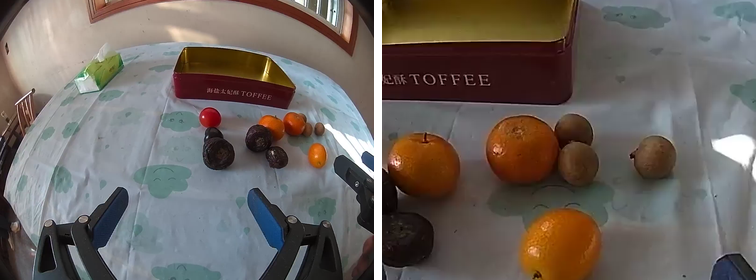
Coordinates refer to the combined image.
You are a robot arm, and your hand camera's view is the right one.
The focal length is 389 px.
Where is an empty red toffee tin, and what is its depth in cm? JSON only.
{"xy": [438, 79], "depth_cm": 26.4}
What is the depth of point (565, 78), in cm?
26.0
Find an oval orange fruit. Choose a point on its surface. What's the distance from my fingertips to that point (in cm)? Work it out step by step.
Where the fingertips would meet: pixel (551, 252), depth ~ 12.9 cm
Oval orange fruit: pixel (561, 247), depth ~ 16.7 cm
Ahead = object depth - fingertip depth = 16.7 - 12.9 = 3.8 cm
Right of the fingertips ~ 0.5 cm
Down from the fingertips ~ 0.8 cm
Distance = sqrt(ahead**2 + right**2 + down**2) = sqrt(3.8**2 + 0.5**2 + 0.8**2) = 3.9 cm
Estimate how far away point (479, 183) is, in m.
0.229
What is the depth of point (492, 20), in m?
0.360
